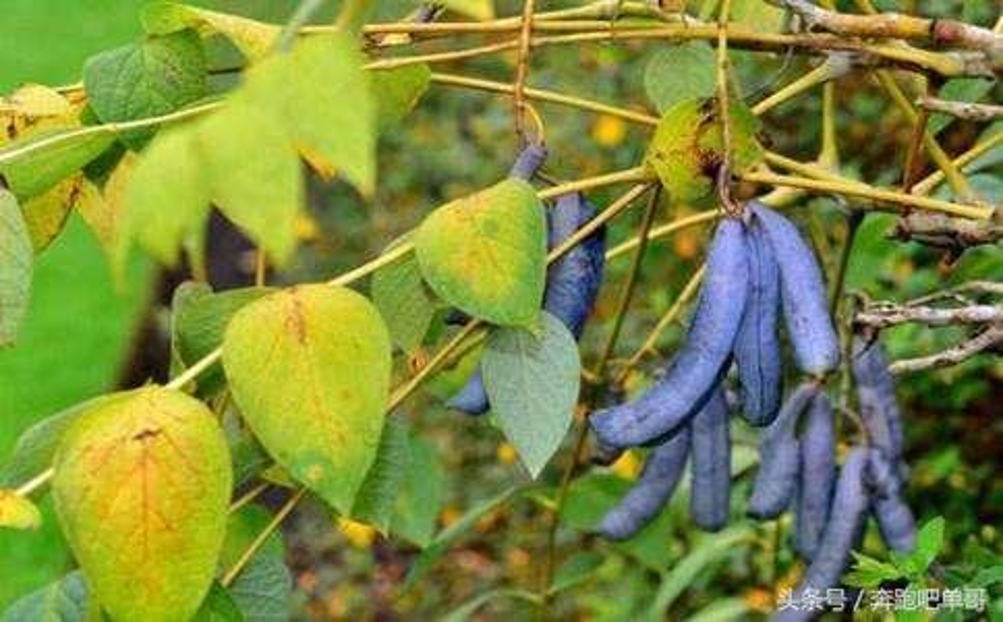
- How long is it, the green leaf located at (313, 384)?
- ~0.3 ft.
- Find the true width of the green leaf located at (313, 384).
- ~0.2 ft.
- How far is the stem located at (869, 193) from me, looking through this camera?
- ~4.8 ft.
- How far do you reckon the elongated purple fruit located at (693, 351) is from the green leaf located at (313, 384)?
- ~0.5 ft.
